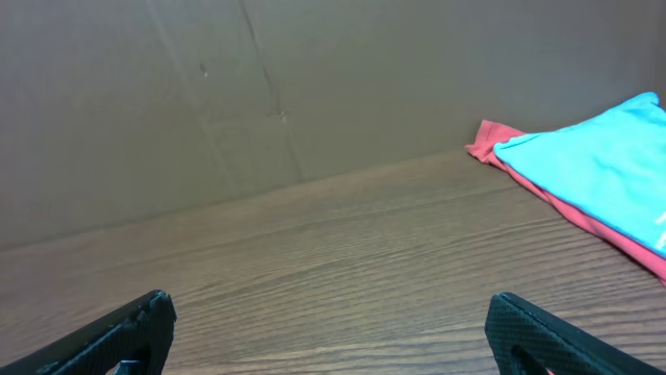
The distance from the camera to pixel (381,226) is 45.1 cm.
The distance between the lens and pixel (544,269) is 31.7 cm.
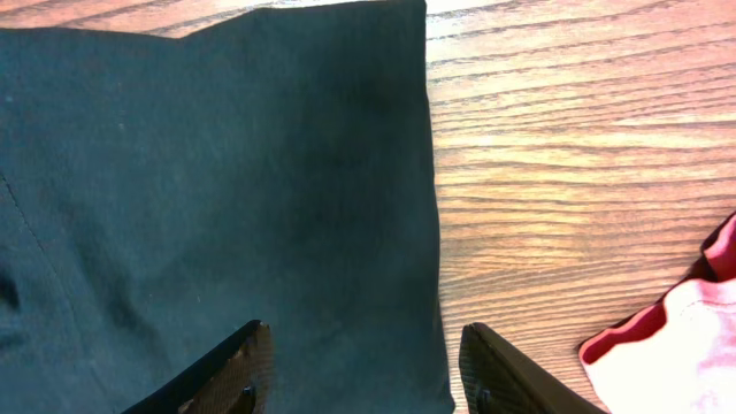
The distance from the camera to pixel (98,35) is 16.3 cm.
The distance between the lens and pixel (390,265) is 19.1 cm.
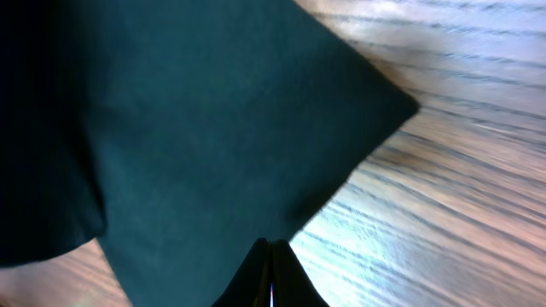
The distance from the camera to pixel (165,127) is 15.7 cm.
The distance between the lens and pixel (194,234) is 16.5 cm.
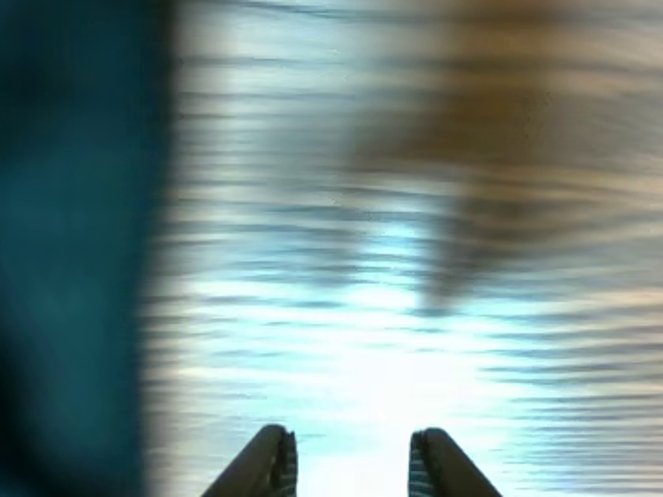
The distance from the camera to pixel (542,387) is 11.5 cm.
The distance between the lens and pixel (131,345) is 12.5 cm.
